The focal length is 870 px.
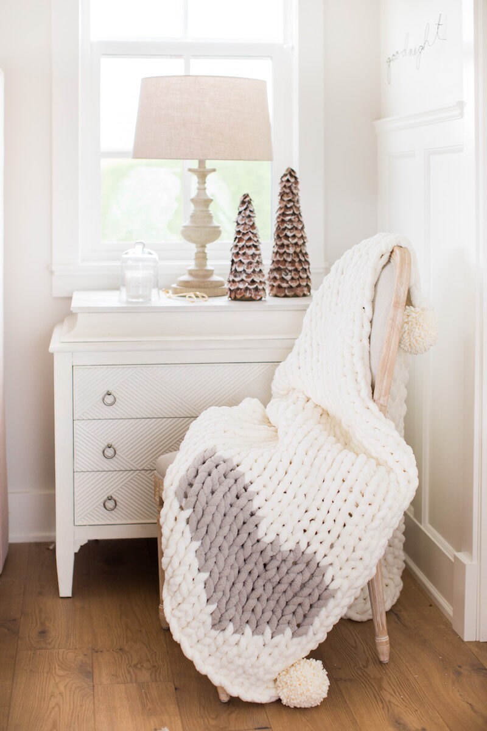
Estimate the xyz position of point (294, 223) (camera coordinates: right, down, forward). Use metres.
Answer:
(0.16, -0.43, 2.63)

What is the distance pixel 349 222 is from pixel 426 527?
1.06 metres

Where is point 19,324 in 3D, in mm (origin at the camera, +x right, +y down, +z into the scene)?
(-738, -135, 2852)

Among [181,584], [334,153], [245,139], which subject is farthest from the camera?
[334,153]

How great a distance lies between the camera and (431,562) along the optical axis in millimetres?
2508

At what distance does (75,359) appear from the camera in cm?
239

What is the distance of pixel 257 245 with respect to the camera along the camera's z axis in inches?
102

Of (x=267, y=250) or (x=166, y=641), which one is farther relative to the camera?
(x=267, y=250)

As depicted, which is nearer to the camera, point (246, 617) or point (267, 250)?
point (246, 617)

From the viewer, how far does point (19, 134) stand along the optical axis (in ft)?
9.08

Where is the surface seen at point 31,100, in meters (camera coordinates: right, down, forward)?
(-0.67, -0.84, 2.76)

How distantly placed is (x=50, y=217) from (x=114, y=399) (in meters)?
0.75

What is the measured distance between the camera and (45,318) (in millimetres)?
2861

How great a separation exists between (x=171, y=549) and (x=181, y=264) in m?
1.24

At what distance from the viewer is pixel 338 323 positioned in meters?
2.15

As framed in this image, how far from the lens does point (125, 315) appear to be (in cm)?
243

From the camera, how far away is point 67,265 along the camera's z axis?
2.82 meters

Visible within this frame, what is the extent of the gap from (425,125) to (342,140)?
505mm

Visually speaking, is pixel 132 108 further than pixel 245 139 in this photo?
Yes

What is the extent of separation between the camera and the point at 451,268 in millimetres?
2303

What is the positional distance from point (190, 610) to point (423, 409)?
1.00 m

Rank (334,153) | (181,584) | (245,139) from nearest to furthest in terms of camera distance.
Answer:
(181,584) < (245,139) < (334,153)

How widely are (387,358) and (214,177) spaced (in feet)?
4.08
